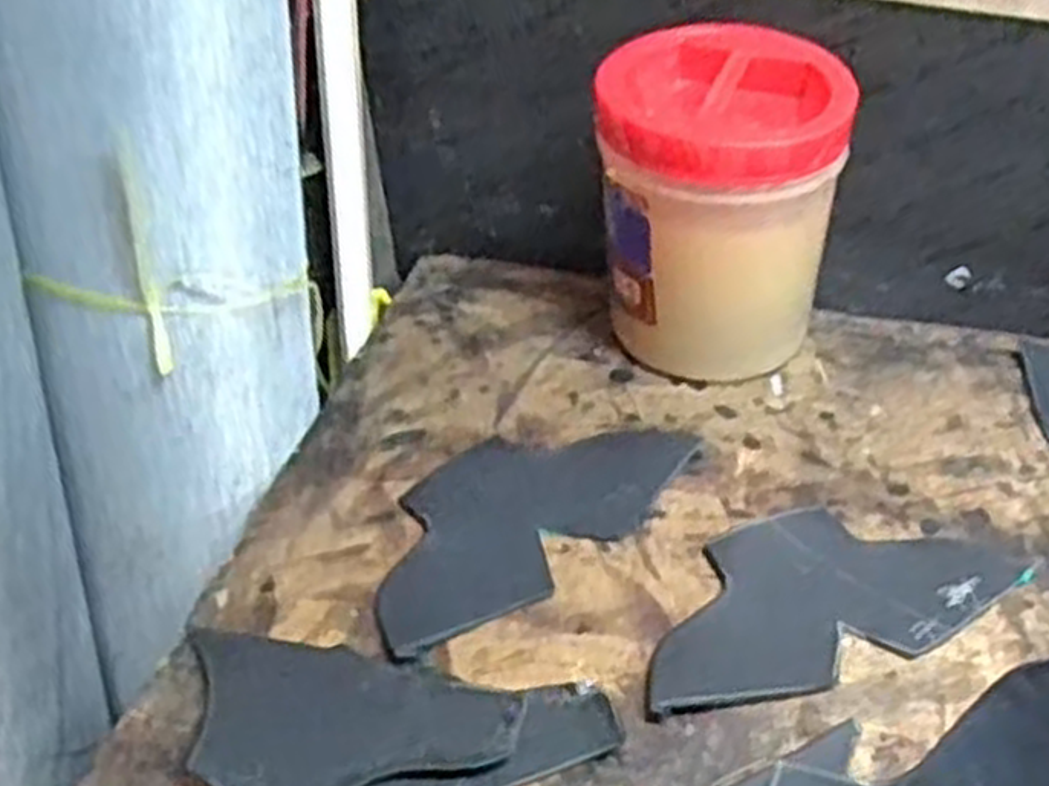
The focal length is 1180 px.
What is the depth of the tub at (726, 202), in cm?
60.3
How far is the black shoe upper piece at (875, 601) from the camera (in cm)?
52.0
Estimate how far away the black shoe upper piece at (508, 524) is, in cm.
54.6
